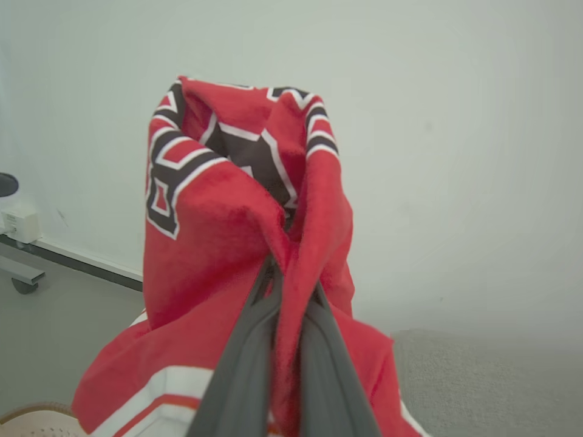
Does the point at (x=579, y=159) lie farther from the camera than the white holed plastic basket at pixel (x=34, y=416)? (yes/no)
yes
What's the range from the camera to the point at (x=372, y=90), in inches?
21.3
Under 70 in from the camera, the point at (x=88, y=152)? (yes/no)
yes
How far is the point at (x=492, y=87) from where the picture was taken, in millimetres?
493
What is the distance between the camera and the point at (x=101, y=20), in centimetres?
62.2
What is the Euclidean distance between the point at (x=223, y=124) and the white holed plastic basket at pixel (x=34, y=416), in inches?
22.1
